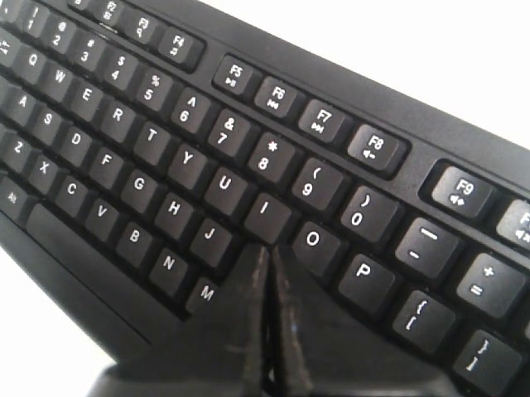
the keyboard at <166, 144> left-right relation to gripper: left
gripper-frame up/down to the keyboard at <166, 144>: up: 32 mm
the keyboard at <166, 144> forward offset from the fingertips along the gripper's pointing direction: 55 mm
